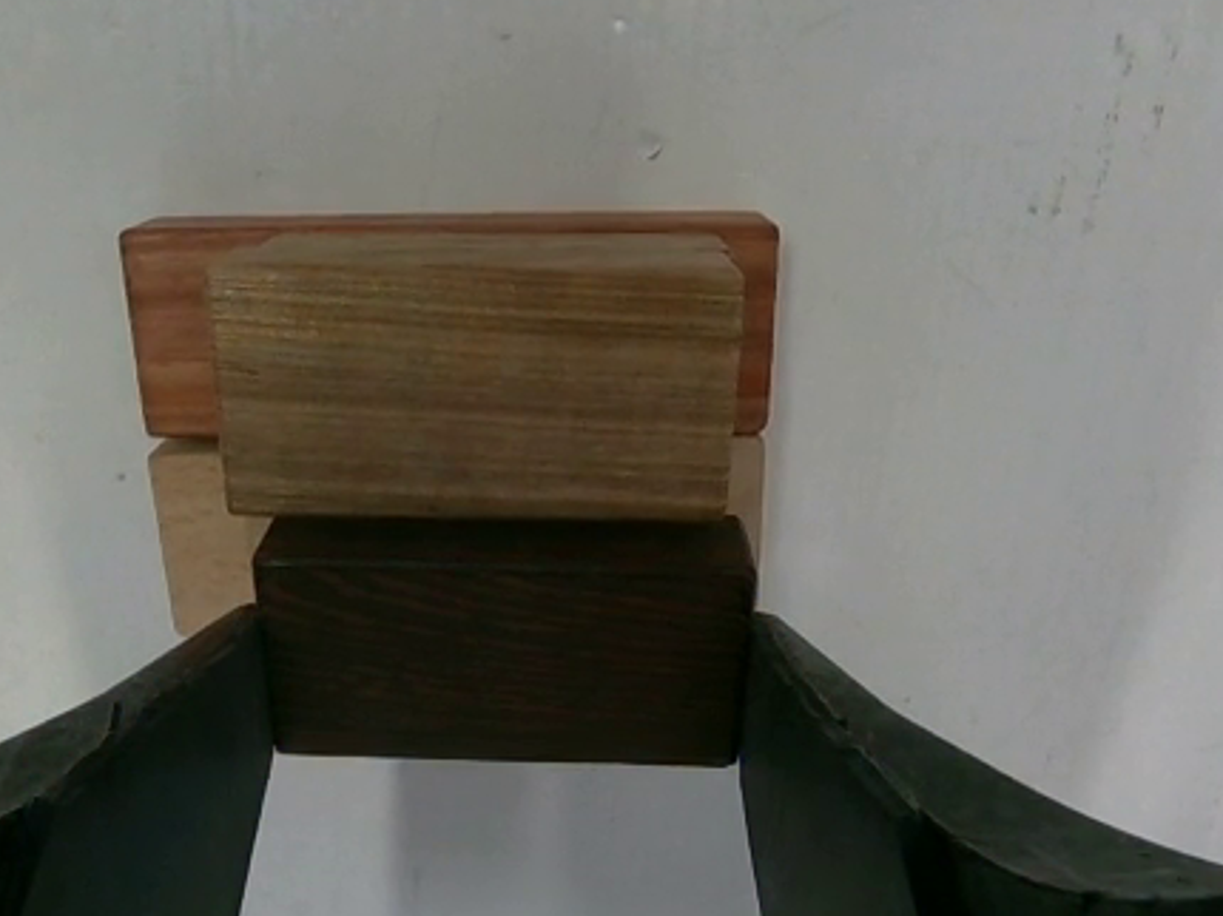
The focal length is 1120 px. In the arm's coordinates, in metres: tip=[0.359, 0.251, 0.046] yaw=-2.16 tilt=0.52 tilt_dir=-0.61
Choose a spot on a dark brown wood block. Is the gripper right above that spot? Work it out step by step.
Dark brown wood block: at (482, 641)
Where the gripper would land: (506, 633)
Gap right in the picture ~ -0.003 m
Gap up in the picture ~ 0.006 m
Picture right, in the arm's axes = (cos(yaw), sin(yaw)) = (cos(-2.16), sin(-2.16)) = (-0.556, -0.831)
Picture up, in the arm's axes = (-sin(yaw), cos(yaw)) = (0.831, -0.556)
Move = gap right * picture right + gap up * picture up = -0.003 * (-0.556, -0.831) + 0.006 * (0.831, -0.556) = (0.007, -0.001) m
Goal = tip + move = (0.359, 0.251) + (0.007, -0.001) = (0.366, 0.250) m
Length of the move = sqrt(0.007**2 + (-0.001)**2) = 0.007 m
Lined up (within 0.02 m)? 0.007 < 0.02, so yes
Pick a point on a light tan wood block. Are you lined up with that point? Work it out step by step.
Light tan wood block: at (405, 374)
Where the gripper would land: (506, 633)
Gap right in the picture ~ -0.010 m
Gap up in the picture ~ 0.039 m
Picture right, in the arm's axes = (cos(yaw), sin(yaw)) = (cos(-2.16), sin(-2.16)) = (-0.556, -0.831)
Picture up, in the arm's axes = (-sin(yaw), cos(yaw)) = (0.831, -0.556)
Move = gap right * picture right + gap up * picture up = -0.010 * (-0.556, -0.831) + 0.039 * (0.831, -0.556) = (0.038, -0.013) m
Goal = tip + move = (0.359, 0.251) + (0.038, -0.013) = (0.397, 0.238) m
Length of the move = sqrt(0.038**2 + (-0.013)**2) = 0.040 m
Lined up (within 0.02 m)? 0.040 >= 0.02, so no
